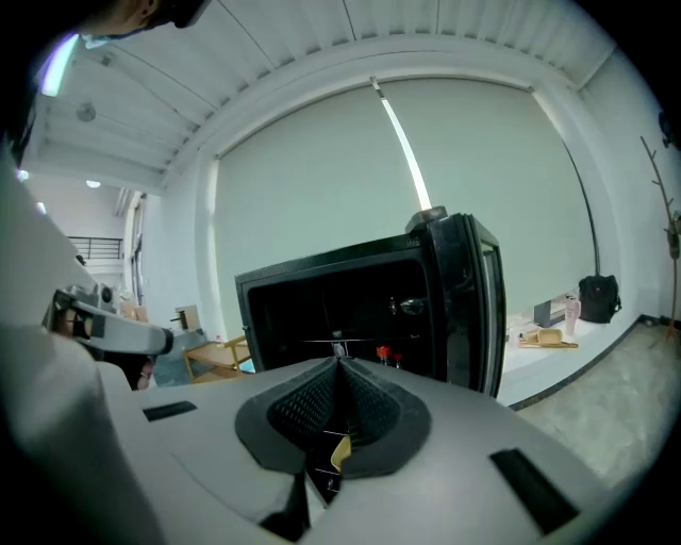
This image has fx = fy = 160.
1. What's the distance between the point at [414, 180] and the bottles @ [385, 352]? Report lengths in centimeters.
It comes to 99.2 centimeters.
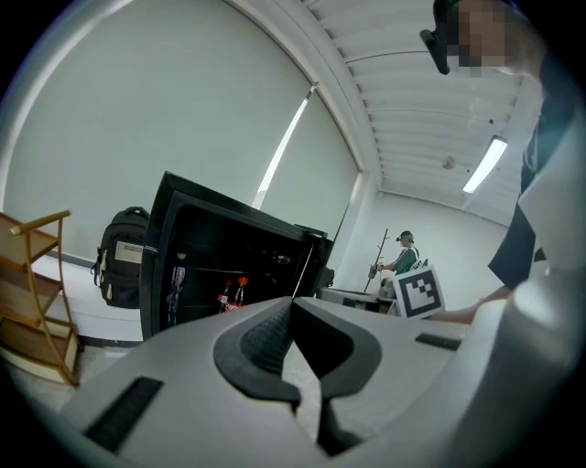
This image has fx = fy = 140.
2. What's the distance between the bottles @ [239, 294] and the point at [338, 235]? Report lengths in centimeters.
It comes to 235.5 centimeters.
